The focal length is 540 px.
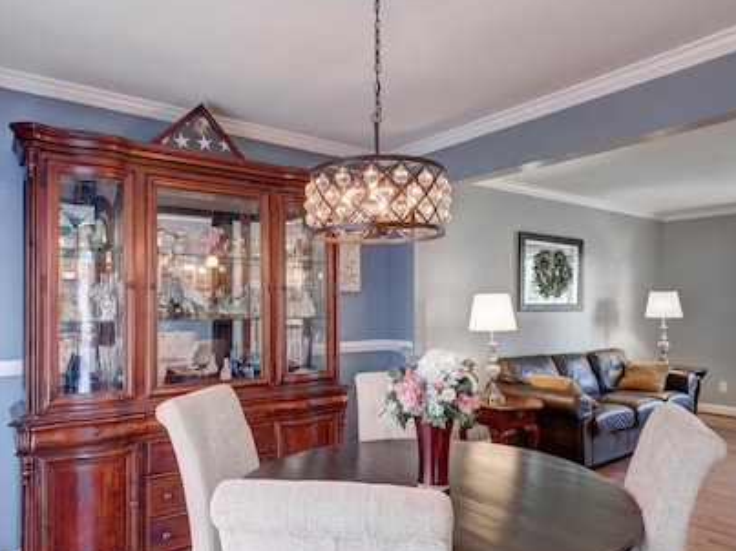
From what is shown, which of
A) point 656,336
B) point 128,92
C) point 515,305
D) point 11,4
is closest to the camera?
point 11,4

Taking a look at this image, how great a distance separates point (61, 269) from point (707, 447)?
2614 millimetres

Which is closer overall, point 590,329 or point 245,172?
point 245,172

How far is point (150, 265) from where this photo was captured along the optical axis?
8.92 feet

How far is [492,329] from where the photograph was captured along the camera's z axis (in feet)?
13.9

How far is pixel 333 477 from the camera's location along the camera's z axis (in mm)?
1811

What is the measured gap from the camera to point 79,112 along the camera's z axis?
2939 millimetres

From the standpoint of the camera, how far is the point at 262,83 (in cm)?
283

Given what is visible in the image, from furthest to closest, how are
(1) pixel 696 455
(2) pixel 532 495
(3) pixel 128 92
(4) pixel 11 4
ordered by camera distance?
(3) pixel 128 92 > (4) pixel 11 4 > (2) pixel 532 495 > (1) pixel 696 455

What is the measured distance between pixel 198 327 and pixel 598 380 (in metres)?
4.02

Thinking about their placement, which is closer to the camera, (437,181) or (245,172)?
(437,181)

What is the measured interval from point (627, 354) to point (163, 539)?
538 centimetres

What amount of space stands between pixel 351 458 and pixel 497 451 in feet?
1.99

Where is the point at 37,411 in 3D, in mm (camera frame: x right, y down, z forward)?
(-1440, 596, 2375)

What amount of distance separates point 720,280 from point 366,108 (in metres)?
5.48

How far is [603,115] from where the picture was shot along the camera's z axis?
279cm

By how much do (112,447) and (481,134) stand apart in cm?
270

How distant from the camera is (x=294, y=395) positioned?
3093 millimetres

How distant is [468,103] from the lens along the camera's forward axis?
3094 mm

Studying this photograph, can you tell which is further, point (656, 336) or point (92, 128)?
point (656, 336)

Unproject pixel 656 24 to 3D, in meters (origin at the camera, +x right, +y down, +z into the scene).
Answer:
(1.18, -1.02, 2.24)

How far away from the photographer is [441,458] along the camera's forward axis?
171 cm

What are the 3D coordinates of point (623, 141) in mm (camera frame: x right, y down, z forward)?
(1271, -664, 2705)
